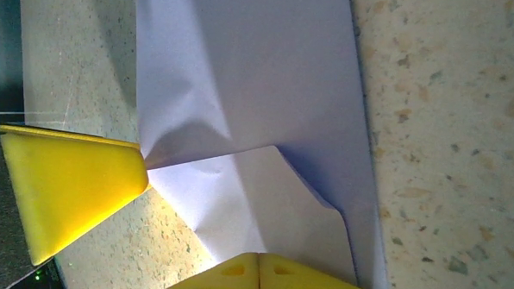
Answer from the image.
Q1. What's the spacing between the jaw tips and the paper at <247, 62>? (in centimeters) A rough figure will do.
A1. 6cm in a straight line.

